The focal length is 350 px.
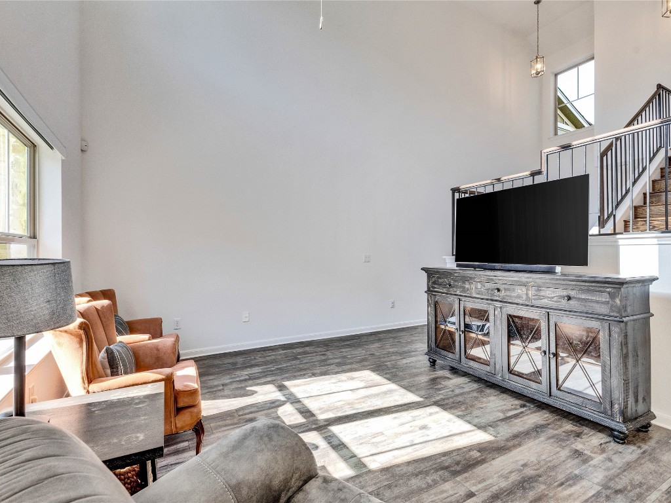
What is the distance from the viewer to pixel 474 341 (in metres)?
3.18

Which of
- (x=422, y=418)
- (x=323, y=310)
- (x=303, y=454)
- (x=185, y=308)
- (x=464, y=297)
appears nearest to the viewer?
(x=303, y=454)

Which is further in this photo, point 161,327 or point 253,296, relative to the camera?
point 253,296

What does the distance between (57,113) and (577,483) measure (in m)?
4.22

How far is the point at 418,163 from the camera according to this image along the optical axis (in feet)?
18.0

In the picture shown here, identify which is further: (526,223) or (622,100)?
(622,100)

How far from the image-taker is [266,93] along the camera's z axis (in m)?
4.33

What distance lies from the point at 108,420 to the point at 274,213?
10.8 ft

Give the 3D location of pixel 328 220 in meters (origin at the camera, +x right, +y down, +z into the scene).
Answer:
(-0.10, -0.43, 4.75)

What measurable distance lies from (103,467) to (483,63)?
7.32m

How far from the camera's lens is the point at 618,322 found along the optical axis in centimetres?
222

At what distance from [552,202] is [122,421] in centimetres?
301

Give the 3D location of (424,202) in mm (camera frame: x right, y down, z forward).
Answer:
(1391, -782, 5541)

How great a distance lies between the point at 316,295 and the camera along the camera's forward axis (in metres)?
4.66

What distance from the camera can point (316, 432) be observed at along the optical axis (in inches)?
91.7

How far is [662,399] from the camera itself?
96.5 inches

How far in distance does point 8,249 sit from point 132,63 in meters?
2.46

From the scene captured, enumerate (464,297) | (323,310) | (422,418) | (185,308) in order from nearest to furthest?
(422,418), (464,297), (185,308), (323,310)

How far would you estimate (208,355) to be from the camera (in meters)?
3.95

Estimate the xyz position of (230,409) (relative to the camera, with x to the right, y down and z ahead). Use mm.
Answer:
(-810, 1220, 2635)

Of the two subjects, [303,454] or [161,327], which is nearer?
[303,454]

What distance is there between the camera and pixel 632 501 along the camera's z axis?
1733 millimetres

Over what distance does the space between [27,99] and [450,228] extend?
5.38m
